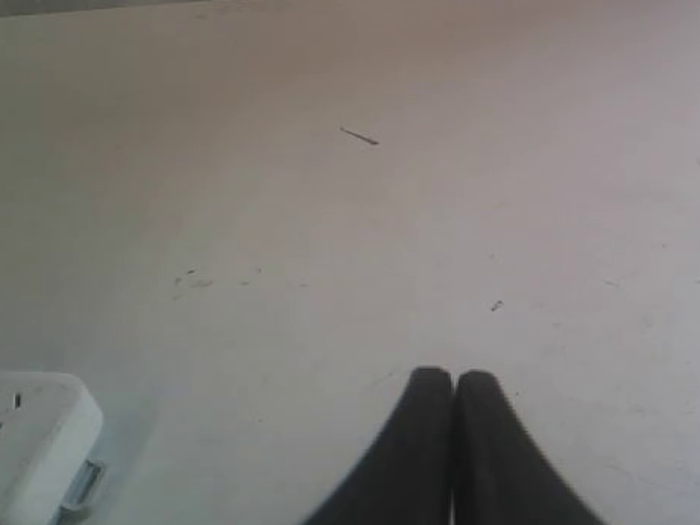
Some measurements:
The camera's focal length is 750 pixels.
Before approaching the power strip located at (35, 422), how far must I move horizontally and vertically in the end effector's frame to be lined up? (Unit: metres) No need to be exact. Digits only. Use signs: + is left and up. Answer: (0.14, -0.09)
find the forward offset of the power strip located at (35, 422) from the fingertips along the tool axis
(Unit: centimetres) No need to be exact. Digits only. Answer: 12
